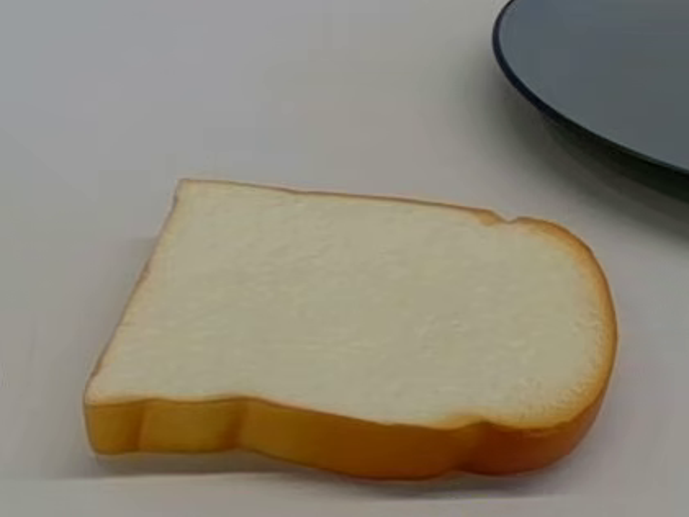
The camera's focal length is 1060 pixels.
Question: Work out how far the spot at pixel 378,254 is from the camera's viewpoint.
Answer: 31.9 centimeters

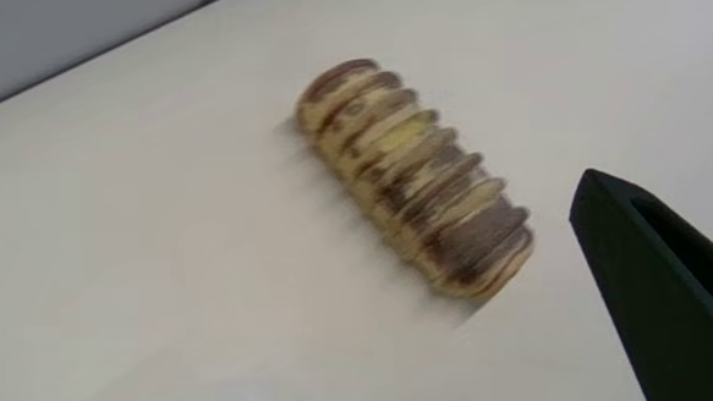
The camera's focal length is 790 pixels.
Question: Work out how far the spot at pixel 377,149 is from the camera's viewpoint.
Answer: 43.0 centimeters

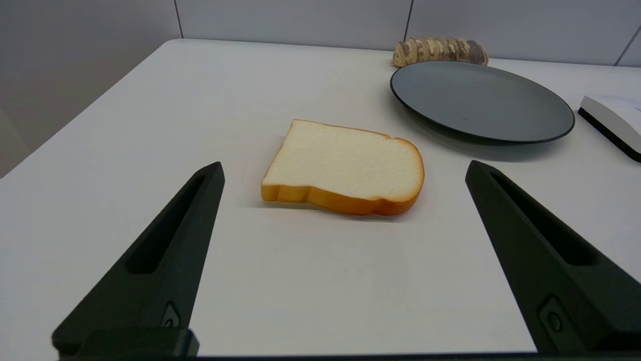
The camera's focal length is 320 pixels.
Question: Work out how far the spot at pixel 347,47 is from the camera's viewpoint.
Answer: 59.8 centimeters

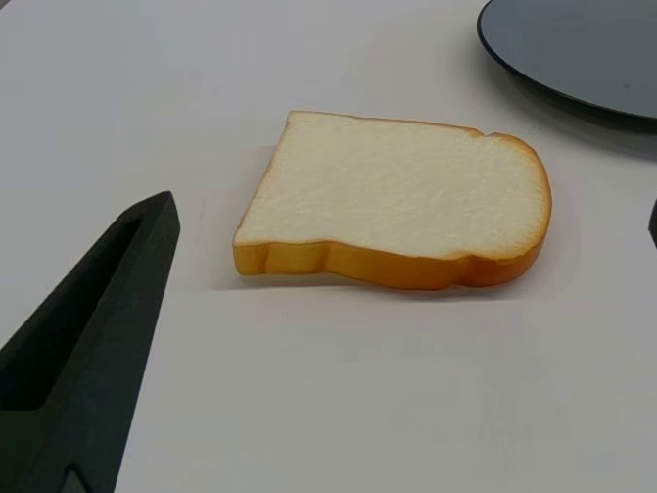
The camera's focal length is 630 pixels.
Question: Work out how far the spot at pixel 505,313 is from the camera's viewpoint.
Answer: 26.0 centimeters

